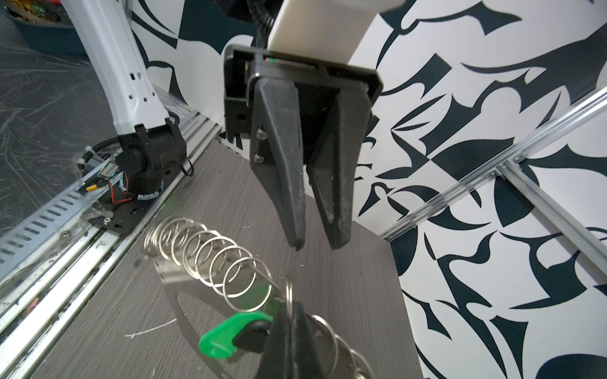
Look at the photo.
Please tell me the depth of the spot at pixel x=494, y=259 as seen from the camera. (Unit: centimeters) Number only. 53.9
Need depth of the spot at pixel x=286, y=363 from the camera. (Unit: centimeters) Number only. 6.2
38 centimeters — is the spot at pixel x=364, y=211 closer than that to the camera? no
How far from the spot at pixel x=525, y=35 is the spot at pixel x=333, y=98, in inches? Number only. 24.5
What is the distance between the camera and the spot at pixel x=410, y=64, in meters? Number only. 0.506
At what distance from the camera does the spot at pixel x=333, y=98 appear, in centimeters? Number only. 13.0
